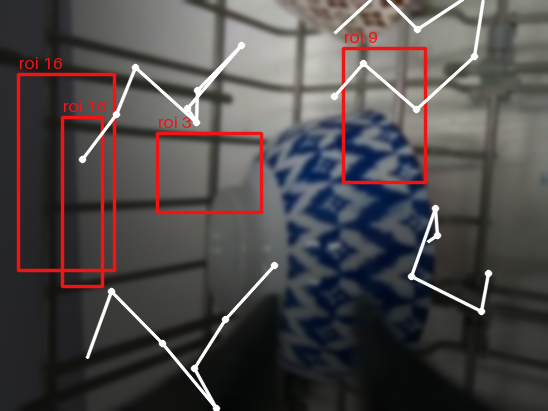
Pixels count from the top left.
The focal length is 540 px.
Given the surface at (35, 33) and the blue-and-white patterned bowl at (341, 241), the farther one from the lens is the surface at (35, 33).
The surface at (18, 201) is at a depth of 44.6 cm.
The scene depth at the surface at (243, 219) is 19.1 cm.
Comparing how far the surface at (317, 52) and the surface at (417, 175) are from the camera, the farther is the surface at (317, 52).
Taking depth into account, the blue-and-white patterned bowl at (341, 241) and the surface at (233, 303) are 4.8 cm apart.
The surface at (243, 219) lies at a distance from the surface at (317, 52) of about 15.1 cm.
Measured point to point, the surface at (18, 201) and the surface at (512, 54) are 38.0 cm apart.
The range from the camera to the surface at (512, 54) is 21.3 cm.
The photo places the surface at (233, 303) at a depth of 19.3 cm.
